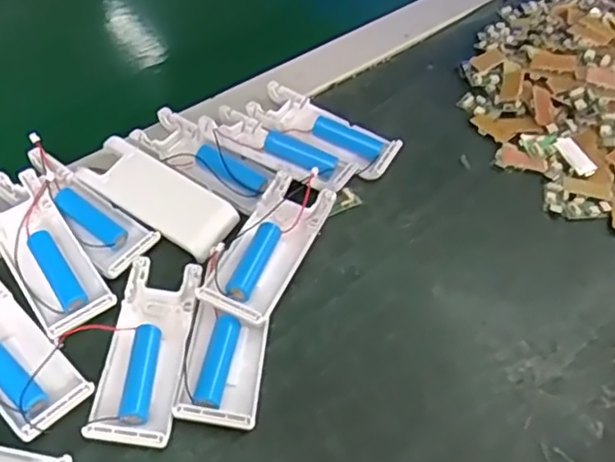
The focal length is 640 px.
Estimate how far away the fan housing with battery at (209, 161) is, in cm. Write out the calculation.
Edges: (133, 130), (255, 209)
Real size: about 9.6 cm
Size in pixels = sqrt((255 - 133)^2 + (209 - 130)^2) = 145 px
Depth = focal length * real size / size in pixels = 640 * 9.6 / 145 = 42.4 cm
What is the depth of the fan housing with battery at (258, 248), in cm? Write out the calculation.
Edges: (326, 189), (247, 321)
Real size: about 8.8 cm
Size in pixels = sqrt((326 - 247)^2 + (321 - 189)^2) = 154 px
Depth = focal length * real size / size in pixels = 640 * 8.8 / 154 = 36.6 cm
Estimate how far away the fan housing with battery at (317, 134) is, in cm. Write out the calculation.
Edges: (247, 103), (387, 168)
Real size: about 10.9 cm
Size in pixels = sqrt((387 - 247)^2 + (168 - 103)^2) = 154 px
Depth = focal length * real size / size in pixels = 640 * 10.9 / 154 = 45.3 cm
